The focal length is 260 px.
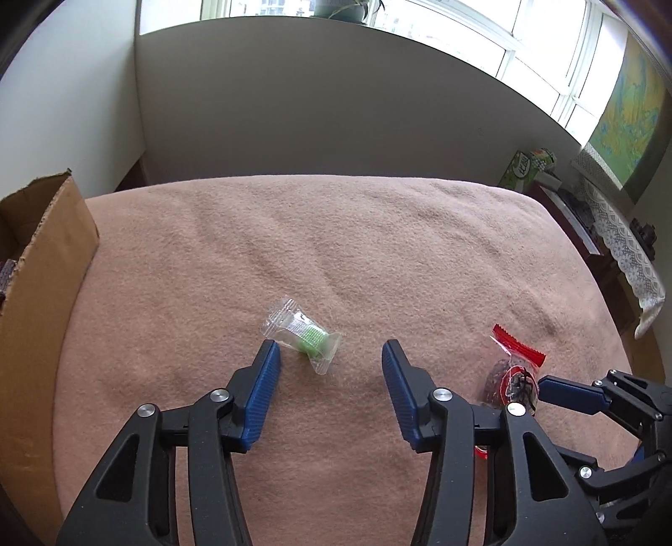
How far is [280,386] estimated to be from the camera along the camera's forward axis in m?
0.116

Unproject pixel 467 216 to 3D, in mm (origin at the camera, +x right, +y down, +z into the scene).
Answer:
(134, -61, 224)

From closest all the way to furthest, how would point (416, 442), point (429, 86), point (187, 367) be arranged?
point (416, 442) < point (187, 367) < point (429, 86)

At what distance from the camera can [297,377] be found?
12.0cm

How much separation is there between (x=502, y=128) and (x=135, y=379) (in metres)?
0.936

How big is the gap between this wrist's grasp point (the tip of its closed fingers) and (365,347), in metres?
0.019

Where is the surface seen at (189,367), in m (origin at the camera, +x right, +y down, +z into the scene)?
(-0.071, 0.045, 0.111)

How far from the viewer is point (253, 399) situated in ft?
0.250

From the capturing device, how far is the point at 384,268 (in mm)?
169

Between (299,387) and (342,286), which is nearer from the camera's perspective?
(299,387)

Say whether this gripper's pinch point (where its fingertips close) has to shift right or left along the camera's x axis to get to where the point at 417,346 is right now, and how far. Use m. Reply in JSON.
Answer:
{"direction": "right", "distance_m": 0.050}

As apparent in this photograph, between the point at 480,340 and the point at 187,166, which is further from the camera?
the point at 187,166

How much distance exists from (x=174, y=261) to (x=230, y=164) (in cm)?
53.5

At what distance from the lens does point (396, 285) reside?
162mm

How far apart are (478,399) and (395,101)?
2.067ft

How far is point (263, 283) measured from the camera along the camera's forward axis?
148 millimetres

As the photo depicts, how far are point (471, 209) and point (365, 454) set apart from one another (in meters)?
0.244

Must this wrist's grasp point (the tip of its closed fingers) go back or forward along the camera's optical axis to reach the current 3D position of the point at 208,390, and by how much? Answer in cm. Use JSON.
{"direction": "back", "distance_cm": 2.2}

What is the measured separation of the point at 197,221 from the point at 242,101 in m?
0.464

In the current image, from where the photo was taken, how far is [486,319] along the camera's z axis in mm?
159

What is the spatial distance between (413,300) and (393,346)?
5.6 cm

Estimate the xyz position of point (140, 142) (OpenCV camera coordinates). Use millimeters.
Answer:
(-465, -335, 435)

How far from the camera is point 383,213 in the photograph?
0.203 meters

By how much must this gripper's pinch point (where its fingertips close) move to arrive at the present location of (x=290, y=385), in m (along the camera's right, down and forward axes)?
(-0.019, 0.017, -0.013)

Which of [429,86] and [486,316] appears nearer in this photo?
[486,316]

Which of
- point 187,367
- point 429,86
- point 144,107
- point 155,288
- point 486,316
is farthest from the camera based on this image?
point 429,86

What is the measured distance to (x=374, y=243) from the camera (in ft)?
0.597
